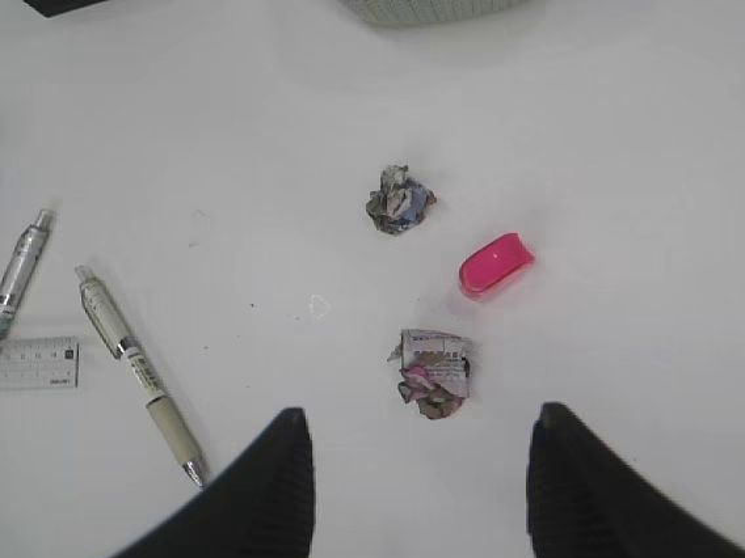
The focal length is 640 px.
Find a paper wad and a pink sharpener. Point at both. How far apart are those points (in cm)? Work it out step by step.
Paper wad: at (433, 371), depth ~ 31.4 cm
Pink sharpener: at (495, 262), depth ~ 31.1 cm
Gap across the image ~ 6.1 cm
Depth gap = 31.4 - 31.1 = 0.3 cm
Distance = sqrt(gap across the image**2 + depth gap**2) = sqrt(6.1**2 + 0.3**2) = 6.1 cm
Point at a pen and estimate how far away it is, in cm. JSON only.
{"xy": [138, 373], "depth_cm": 36.2}
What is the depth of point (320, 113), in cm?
37.5
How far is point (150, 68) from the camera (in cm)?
39.8
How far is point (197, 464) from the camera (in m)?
0.351
